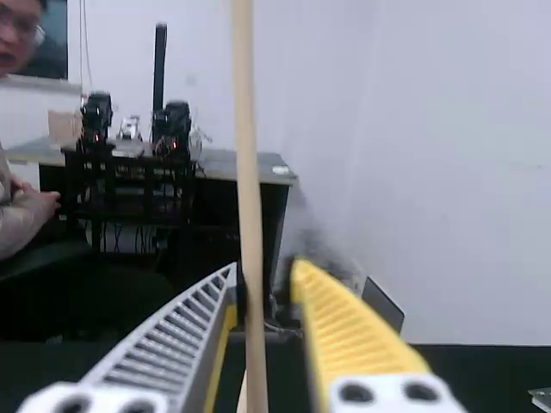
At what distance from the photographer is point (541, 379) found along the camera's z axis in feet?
1.622

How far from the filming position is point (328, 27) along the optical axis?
5.366 feet

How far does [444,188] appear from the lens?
1.146m

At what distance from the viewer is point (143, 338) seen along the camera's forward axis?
91mm

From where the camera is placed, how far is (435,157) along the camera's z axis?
1195mm

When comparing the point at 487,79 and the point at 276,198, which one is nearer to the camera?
the point at 487,79

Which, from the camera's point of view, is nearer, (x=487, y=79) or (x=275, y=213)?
(x=487, y=79)

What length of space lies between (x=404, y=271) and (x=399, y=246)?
0.086 meters

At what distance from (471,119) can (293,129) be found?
820 mm

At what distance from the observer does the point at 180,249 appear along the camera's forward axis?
5.378ft

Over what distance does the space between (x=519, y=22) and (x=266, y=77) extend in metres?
1.000

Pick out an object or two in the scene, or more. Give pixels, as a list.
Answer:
- long pale wooden chopstick [245, 128]

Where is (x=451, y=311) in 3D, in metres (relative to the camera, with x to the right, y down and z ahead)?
(0.510, 0.300, 1.079)

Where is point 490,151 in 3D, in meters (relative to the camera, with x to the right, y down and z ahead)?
(0.566, -0.128, 0.991)

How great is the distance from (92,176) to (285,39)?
984 millimetres

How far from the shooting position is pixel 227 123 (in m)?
1.801

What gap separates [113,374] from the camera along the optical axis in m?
0.080
